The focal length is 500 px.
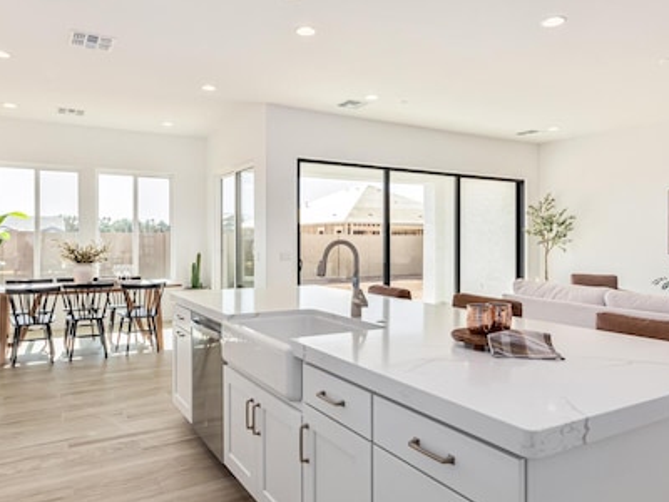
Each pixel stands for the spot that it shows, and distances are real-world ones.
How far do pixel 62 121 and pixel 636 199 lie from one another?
8092 millimetres

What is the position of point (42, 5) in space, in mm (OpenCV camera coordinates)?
(-1990, -1666, 3302)

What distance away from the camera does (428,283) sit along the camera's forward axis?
25.4ft

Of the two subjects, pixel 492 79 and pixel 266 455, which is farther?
pixel 492 79

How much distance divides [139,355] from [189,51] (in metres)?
3.27

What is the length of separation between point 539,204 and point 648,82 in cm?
333

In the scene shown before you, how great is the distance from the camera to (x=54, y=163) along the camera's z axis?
680 centimetres

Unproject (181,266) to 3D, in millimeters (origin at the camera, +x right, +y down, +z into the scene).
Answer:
(-2398, 247, 7702)

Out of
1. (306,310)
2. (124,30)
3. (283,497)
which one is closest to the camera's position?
(283,497)

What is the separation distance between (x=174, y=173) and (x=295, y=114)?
2.57 m

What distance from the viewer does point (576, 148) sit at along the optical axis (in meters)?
8.00

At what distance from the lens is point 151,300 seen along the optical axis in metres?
5.91

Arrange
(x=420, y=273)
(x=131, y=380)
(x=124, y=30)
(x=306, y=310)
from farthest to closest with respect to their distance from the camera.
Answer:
1. (x=420, y=273)
2. (x=131, y=380)
3. (x=124, y=30)
4. (x=306, y=310)

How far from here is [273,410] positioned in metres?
2.04

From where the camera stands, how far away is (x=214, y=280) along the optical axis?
24.3ft

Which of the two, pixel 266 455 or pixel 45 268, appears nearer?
pixel 266 455

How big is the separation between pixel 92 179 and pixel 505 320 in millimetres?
6783

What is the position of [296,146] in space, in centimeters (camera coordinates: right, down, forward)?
(-47, -128, 610)

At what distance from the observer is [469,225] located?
26.1 ft

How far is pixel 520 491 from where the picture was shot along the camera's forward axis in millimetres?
1052

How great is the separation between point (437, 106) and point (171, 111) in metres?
3.29

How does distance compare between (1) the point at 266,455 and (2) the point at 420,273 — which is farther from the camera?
(2) the point at 420,273

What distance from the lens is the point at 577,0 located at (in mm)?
3370
